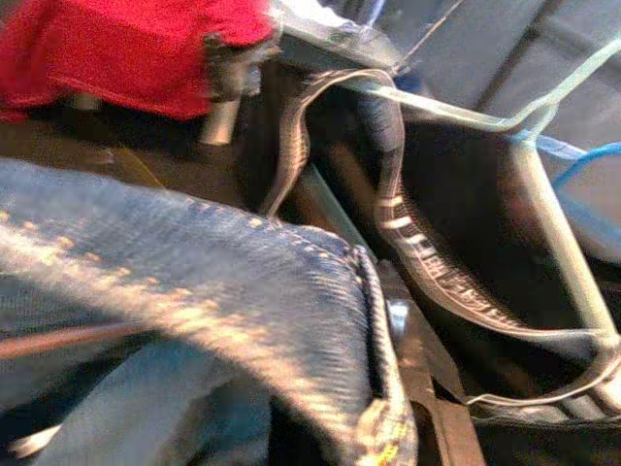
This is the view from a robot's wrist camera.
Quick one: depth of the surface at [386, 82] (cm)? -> 26.0 cm.
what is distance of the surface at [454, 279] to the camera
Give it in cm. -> 23.8 cm.
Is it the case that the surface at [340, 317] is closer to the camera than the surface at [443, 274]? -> Yes.
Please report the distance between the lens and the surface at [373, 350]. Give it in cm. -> 6.5 cm.
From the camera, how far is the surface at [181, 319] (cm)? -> 6.6 cm.
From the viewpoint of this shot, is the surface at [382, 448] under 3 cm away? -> No.
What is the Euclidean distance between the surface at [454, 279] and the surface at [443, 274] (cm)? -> 0.7 cm.
